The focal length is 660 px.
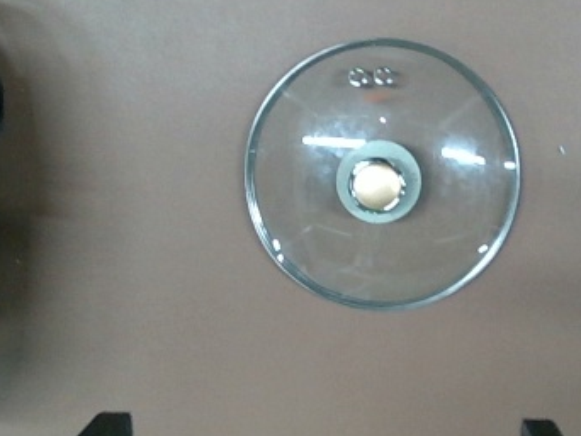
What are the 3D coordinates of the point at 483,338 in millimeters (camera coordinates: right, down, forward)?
(177, 111, 589)

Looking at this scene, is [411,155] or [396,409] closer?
[411,155]

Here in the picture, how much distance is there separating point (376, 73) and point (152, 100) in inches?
7.83

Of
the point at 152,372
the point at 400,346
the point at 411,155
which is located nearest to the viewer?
the point at 411,155

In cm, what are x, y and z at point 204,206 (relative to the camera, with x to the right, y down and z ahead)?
(-7.6, -1.1, 60.7)

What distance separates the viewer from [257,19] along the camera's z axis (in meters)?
0.568

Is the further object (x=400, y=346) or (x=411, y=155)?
(x=400, y=346)

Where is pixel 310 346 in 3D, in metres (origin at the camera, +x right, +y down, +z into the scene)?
(0.019, 0.120, 0.617)

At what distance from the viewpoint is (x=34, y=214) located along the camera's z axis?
63.3cm

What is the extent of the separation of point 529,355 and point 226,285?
28.5cm

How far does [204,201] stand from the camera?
1.988 feet

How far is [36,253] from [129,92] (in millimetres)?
177

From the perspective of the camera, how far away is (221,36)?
57.5 centimetres

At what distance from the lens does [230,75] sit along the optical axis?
580 mm

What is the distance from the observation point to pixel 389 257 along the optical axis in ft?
1.930

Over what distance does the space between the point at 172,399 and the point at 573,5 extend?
510 mm

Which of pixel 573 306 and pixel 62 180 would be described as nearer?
pixel 573 306

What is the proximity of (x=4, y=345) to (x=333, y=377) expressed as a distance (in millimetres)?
317

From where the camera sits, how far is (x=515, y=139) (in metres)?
0.551

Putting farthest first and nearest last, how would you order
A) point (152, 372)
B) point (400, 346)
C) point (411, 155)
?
point (152, 372), point (400, 346), point (411, 155)

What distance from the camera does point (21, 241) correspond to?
25.23 inches

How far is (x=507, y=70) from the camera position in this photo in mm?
542

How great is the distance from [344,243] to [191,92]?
18.9cm
